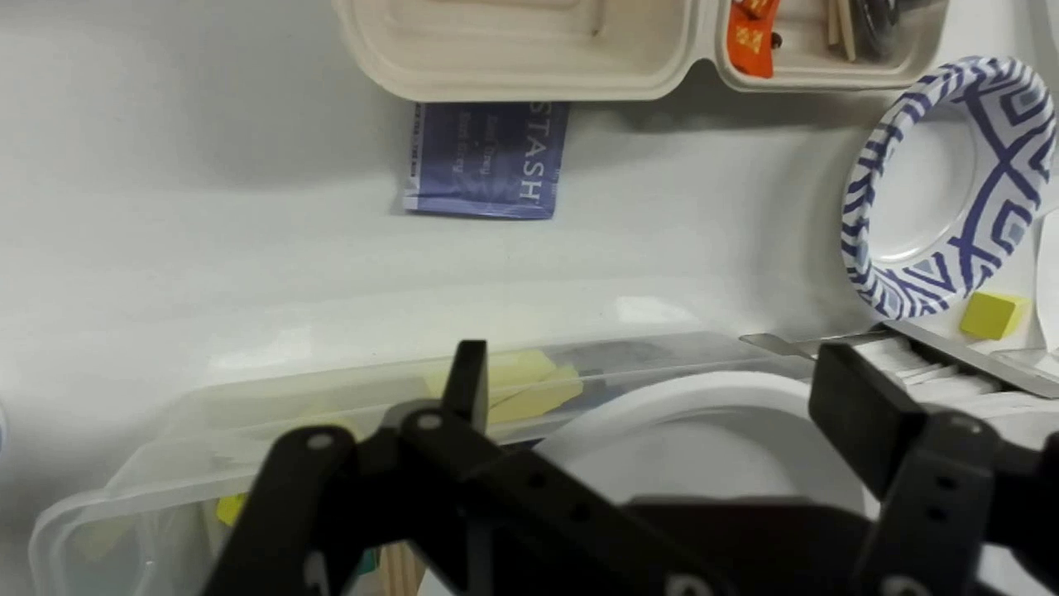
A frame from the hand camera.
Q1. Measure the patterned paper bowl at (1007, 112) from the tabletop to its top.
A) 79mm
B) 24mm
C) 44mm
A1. C)

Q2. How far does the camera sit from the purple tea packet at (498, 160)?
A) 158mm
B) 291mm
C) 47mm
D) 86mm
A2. B)

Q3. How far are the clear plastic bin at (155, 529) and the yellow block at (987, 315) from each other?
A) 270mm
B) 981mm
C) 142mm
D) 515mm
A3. D)

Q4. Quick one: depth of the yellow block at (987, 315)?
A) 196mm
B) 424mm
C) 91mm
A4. B)

